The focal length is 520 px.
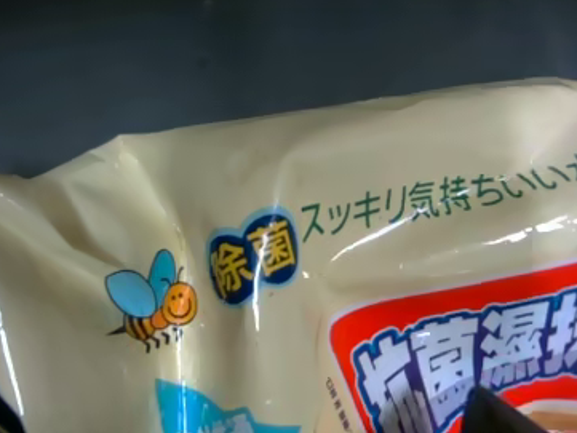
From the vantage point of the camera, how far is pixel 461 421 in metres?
0.098

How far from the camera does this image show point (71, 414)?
0.249 ft

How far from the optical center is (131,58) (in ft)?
0.416

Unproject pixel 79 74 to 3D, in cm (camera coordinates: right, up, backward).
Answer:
(-4.9, 3.3, -12.1)

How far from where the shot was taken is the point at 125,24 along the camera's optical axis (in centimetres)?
12.6

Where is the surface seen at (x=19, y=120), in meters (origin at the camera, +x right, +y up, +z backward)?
(-0.060, 0.021, -0.115)

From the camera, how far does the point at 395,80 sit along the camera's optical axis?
0.536 ft

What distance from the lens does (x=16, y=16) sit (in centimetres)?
11.5

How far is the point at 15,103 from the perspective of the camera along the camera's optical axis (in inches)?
4.52

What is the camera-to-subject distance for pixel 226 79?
0.138 meters

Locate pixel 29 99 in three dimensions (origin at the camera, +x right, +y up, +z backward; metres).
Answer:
(-0.058, 0.026, -0.116)

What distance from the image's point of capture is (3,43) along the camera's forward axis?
11.4cm
